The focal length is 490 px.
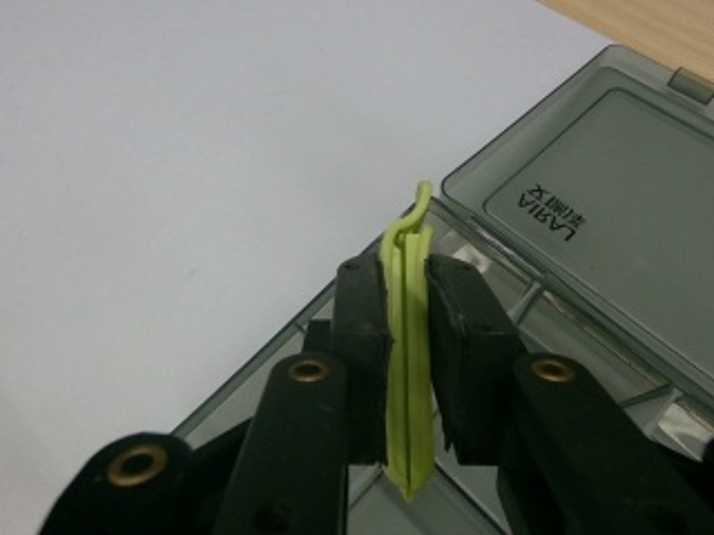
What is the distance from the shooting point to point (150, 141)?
0.248m

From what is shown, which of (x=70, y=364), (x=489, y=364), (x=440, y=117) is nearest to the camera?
(x=489, y=364)

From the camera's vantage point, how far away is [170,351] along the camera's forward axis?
0.200 metres

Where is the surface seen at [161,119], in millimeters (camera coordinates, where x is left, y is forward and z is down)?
(102, 253, -77)

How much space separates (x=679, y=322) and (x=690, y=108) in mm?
107

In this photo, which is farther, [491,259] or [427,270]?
[491,259]

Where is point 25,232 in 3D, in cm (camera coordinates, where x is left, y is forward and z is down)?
(15.9, 23.3, -1.7)

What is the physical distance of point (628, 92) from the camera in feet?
0.722

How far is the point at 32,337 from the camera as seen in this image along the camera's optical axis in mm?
209

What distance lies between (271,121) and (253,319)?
0.344 feet

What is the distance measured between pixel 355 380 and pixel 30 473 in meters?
0.177

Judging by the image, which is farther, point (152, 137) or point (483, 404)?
point (152, 137)

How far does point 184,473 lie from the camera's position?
0.190ft

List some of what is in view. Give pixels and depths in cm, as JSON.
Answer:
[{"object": "thin yellow-green plastic strip", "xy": [409, 368], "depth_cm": 8.6}]

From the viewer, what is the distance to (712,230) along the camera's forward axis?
188 mm

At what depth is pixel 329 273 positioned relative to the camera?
207mm

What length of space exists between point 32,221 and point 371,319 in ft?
0.741

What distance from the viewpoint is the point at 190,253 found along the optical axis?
21.9cm
